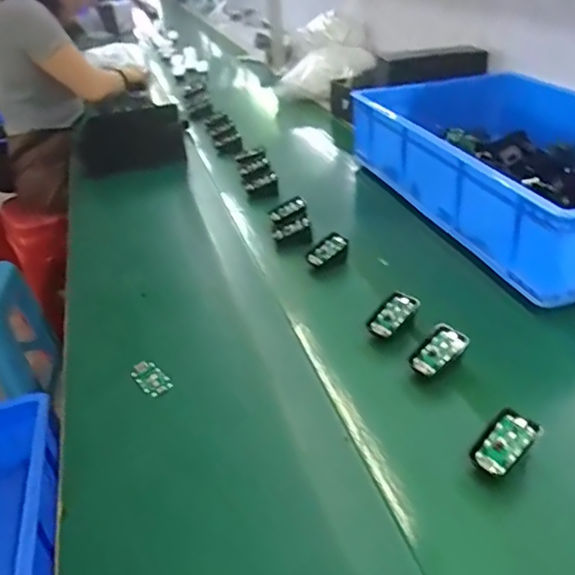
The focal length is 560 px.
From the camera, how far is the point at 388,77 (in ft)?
4.19

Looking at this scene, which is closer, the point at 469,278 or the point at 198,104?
the point at 469,278

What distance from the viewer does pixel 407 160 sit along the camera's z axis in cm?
102.5

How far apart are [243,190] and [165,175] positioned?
0.25m

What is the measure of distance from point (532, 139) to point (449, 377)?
0.80 meters

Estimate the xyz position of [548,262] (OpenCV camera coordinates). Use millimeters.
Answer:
(333, -32, 710)

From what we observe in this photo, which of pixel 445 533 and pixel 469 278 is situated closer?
pixel 445 533

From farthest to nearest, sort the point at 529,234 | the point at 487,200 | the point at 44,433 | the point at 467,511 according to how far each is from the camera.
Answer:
the point at 44,433 → the point at 487,200 → the point at 529,234 → the point at 467,511

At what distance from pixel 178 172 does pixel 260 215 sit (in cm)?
36.3

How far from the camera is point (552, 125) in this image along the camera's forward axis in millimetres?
1240

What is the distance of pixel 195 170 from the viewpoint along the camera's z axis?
1.35 metres

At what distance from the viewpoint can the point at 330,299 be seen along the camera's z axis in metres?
0.84

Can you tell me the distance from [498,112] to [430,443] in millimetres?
886

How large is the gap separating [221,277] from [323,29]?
58.64 inches

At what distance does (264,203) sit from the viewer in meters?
1.09

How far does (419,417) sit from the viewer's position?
0.67 metres

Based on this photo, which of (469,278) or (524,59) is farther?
(524,59)

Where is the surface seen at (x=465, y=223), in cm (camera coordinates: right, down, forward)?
(27.6, -9.9, 86.6)

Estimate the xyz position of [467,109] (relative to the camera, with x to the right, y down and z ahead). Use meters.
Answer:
(0.406, -0.402, 1.252)

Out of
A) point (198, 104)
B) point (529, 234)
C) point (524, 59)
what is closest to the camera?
point (529, 234)

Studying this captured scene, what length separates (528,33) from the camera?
1407 millimetres

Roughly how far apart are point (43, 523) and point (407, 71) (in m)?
1.16

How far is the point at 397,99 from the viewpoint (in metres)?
1.25
